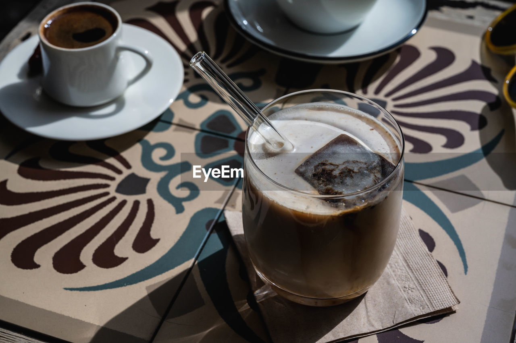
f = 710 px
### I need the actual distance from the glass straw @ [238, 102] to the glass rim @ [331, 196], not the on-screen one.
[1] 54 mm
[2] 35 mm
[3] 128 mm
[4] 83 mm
[4]

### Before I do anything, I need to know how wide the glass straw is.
9 mm.

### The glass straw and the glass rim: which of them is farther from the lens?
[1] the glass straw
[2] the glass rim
[1]

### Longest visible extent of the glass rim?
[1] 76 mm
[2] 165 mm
[1]

